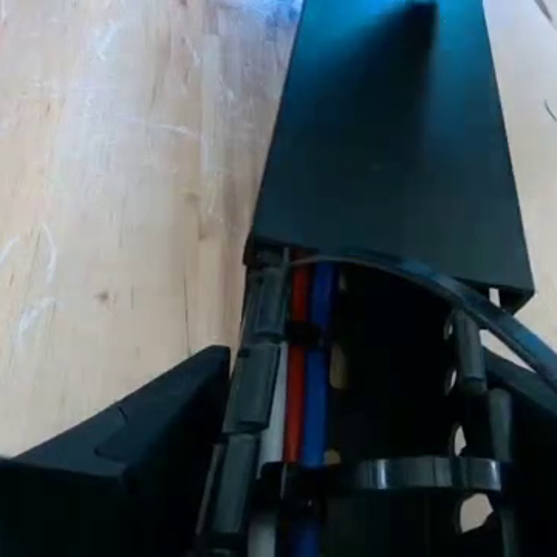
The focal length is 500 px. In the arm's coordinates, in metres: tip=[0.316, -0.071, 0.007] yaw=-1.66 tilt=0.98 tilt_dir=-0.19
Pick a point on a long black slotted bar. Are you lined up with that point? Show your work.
Long black slotted bar: pixel (392, 140)
Where the gripper would land if lowered straight down: (341, 370)
Offset right in the image: about 0.014 m
Offset up in the image: about 0.061 m
Image right, in the arm's axes = (cos(yaw), sin(yaw)) = (cos(-1.66), sin(-1.66)) = (-0.089, -0.996)
Image up, in the arm's axes = (-sin(yaw), cos(yaw)) = (0.996, -0.089)
Move = offset right * image right + offset up * image up = 0.014 * (-0.089, -0.996) + 0.061 * (0.996, -0.089) = (0.060, -0.019) m
Target = tip + move = (0.316, -0.071) + (0.060, -0.019) = (0.376, -0.090) m
Distance to move = sqrt(0.060^2 + (-0.019)^2) = 0.063 m
Lined up (within 0.02 m)? 0.063 >= 0.02, so no
